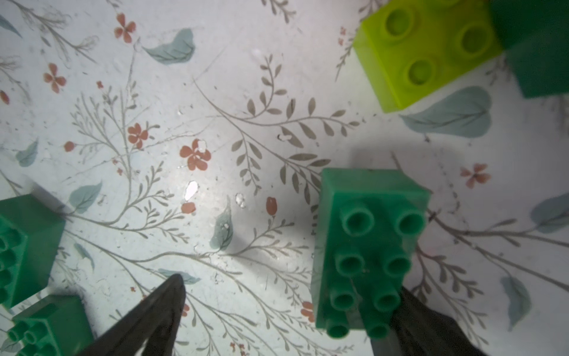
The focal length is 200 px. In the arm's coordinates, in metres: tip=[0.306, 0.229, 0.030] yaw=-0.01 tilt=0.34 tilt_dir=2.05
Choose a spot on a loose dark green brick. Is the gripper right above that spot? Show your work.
Loose dark green brick: pixel (369, 246)
Where the gripper would land: (288, 265)
Offset right in the image ≈ 0.034 m
Offset up in the image ≈ 0.030 m
Image right, in the arm's axes = (cos(yaw), sin(yaw)) = (cos(-0.01), sin(-0.01)) = (1.000, -0.010)
Image up, in the arm's axes = (-sin(yaw), cos(yaw)) = (0.010, 1.000)
Move = offset right × image right + offset up × image up = 0.034 × (1.000, -0.010) + 0.030 × (0.010, 1.000) = (0.034, 0.030) m
Goal = tip + move = (0.306, 0.229) + (0.034, 0.030) = (0.340, 0.259) m
Distance to move = √(0.034² + 0.030²) = 0.045 m
Lined up (within 0.02 m)? 0.045 ≥ 0.02, so no
